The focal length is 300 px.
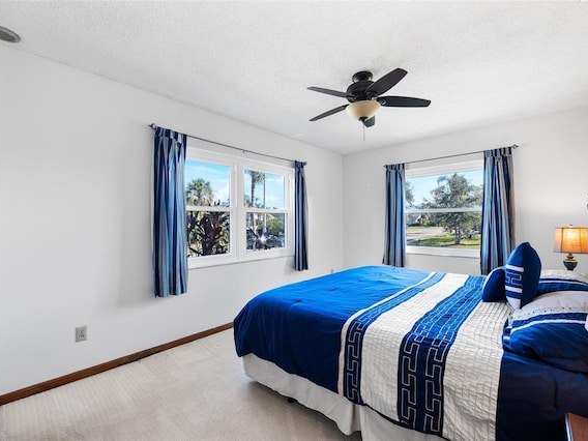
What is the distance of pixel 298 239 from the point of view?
14.4ft

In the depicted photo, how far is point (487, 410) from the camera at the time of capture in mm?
1232

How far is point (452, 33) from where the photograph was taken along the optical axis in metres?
1.96

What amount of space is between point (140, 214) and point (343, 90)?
2263mm

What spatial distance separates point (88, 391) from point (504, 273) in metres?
3.22

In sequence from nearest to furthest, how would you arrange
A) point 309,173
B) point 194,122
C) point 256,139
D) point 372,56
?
1. point 372,56
2. point 194,122
3. point 256,139
4. point 309,173

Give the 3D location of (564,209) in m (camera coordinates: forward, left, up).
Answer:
(3.25, -3.10, 0.12)

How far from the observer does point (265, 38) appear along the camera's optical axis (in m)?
2.07

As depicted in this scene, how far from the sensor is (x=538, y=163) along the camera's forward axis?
3.42 m

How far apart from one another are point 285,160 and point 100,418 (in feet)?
11.2

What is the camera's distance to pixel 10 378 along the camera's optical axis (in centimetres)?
224

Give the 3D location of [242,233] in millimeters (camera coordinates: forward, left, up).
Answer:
(3863, 656, -168)

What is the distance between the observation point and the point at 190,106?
331cm

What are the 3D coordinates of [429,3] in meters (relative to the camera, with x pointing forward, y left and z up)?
(1.70, -0.79, 1.27)

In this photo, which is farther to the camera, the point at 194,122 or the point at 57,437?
the point at 194,122

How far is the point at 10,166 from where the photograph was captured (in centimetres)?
227

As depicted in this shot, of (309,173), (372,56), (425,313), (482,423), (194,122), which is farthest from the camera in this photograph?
(309,173)

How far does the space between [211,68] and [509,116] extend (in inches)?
133

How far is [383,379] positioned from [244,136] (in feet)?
10.5

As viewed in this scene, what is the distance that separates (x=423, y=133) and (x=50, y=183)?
13.8 ft

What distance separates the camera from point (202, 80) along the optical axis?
8.89 ft

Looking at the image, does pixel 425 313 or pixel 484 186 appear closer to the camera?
pixel 425 313

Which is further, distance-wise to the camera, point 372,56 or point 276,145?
point 276,145
